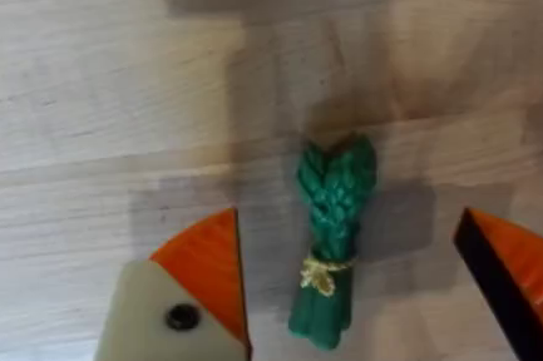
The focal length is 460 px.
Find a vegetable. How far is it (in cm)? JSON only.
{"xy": [331, 256], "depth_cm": 20.0}
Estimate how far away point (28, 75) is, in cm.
17.8
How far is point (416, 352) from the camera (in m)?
0.26
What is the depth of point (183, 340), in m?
0.12
